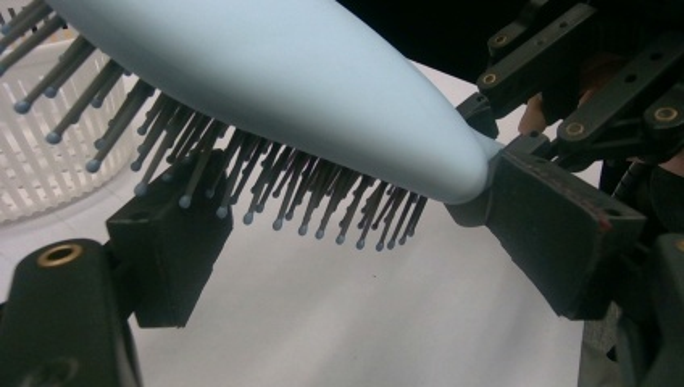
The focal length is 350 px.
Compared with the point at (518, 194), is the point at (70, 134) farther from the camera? yep
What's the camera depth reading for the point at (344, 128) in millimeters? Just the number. 71
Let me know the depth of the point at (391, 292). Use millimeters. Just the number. 209
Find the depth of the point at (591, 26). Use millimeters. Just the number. 128
